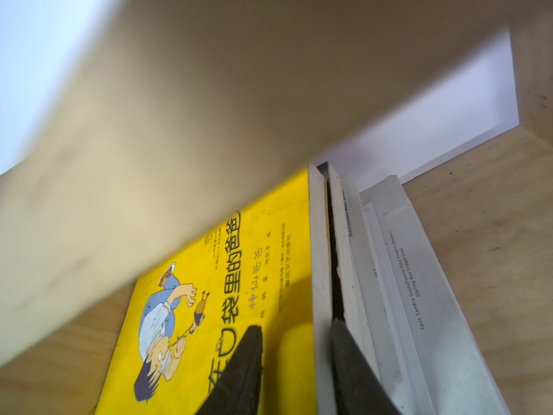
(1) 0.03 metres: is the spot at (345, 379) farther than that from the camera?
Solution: yes
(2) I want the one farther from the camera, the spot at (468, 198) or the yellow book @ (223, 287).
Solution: the spot at (468, 198)
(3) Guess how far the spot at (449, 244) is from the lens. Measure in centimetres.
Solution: 19 centimetres
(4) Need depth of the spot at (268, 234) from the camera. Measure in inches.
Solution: 5 inches
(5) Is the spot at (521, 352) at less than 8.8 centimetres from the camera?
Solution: no
